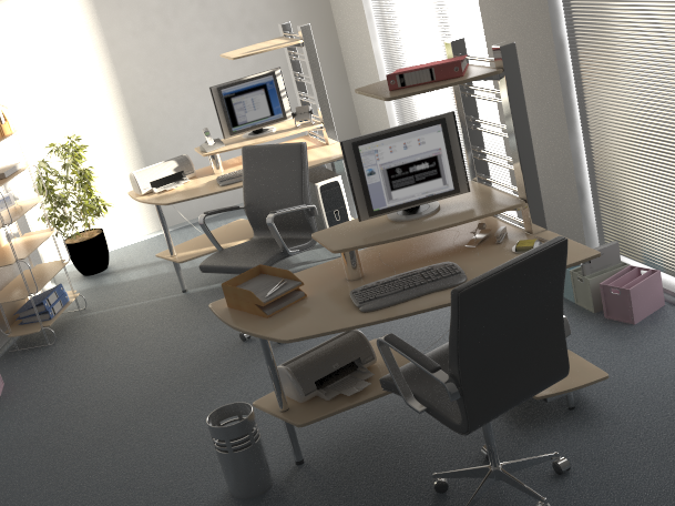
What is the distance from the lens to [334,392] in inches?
171

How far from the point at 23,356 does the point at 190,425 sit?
2.03m

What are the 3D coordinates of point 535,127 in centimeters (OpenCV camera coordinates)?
(116, -74, 584)

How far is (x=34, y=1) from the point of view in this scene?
7789 mm

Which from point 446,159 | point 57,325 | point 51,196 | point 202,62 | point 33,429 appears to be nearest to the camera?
point 446,159

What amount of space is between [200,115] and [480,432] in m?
4.91

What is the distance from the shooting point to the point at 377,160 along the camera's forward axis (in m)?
4.35

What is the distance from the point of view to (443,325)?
5.43 m

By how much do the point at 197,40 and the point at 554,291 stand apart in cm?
555

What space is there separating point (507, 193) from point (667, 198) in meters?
0.96

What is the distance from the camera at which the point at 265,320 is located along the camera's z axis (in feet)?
13.6

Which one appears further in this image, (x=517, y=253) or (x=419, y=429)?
(x=419, y=429)

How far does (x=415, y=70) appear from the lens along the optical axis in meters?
4.18

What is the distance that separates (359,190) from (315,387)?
35.4 inches

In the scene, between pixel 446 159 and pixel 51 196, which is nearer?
pixel 446 159

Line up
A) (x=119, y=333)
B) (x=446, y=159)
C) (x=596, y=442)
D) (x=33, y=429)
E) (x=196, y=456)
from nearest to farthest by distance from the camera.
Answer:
1. (x=596, y=442)
2. (x=446, y=159)
3. (x=196, y=456)
4. (x=33, y=429)
5. (x=119, y=333)

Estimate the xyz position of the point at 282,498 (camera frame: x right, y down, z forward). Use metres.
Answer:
(-0.24, 1.05, 4.19)

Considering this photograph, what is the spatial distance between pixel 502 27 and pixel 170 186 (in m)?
2.50

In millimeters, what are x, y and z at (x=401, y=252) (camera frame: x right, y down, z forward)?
(294, -2, 4529)

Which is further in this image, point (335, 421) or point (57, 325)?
point (57, 325)

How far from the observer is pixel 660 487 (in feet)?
12.1

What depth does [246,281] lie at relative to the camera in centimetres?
444

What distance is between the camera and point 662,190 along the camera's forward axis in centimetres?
498
